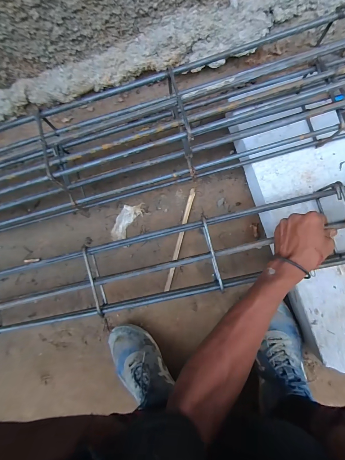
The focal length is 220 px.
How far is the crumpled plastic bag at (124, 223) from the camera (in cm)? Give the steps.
Edge pixels: (141, 203), (113, 241)
Physical size ≈ 12.1 cm
Size in the image = √((141 − 113)² + (241 − 203)²) = 47 px
Distance from the camera = focal length × physical size / size in the image = 220 × 12.1 / 47 = 56.6 cm
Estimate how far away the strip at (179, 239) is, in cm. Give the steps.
Edge pixels: (194, 188), (166, 291)
Physical size ≈ 26.5 cm
Size in the image = √((194 − 166)² + (291 − 188)²) = 107 px
Distance from the camera = focal length × physical size / size in the image = 220 × 26.5 / 107 = 54.5 cm
